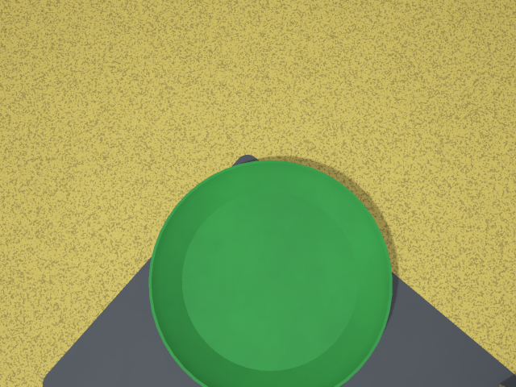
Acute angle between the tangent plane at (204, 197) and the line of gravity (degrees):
55
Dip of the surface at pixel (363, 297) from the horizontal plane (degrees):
32
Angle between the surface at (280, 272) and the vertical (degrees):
90
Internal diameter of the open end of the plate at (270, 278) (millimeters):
188
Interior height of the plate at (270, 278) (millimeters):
15
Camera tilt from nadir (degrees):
10
